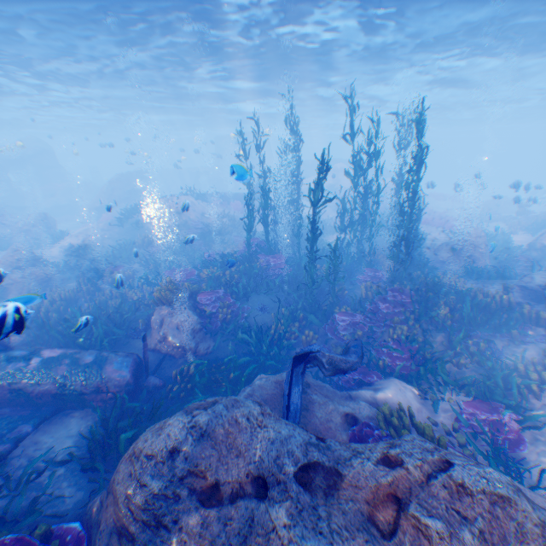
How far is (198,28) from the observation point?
14.7m

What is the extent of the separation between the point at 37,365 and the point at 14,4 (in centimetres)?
1628

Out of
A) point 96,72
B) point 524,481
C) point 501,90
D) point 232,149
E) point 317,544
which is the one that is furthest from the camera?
point 232,149

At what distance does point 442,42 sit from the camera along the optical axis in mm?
17250

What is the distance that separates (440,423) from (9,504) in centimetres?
877

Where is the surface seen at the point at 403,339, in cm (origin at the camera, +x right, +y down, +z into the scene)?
(402, 203, 838)

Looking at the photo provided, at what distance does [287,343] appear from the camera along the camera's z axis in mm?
10102

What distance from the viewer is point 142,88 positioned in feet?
81.8

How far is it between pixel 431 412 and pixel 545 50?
27.2 meters

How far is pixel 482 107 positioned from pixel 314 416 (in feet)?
167

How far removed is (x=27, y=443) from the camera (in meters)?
6.06

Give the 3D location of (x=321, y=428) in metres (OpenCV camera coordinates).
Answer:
(1.02, 3.31, 5.80)

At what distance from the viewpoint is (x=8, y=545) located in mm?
3756

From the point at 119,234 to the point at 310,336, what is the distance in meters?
17.5

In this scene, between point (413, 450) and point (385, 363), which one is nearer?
point (413, 450)

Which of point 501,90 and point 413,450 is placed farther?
point 501,90

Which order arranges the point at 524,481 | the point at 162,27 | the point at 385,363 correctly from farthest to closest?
the point at 162,27 → the point at 385,363 → the point at 524,481

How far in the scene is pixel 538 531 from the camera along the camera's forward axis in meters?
2.89

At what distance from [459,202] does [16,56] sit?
150 ft

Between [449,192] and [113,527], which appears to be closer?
[113,527]

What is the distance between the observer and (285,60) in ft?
63.6

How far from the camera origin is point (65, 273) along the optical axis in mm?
16094

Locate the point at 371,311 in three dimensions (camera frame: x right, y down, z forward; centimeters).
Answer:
(354, 139, 980)
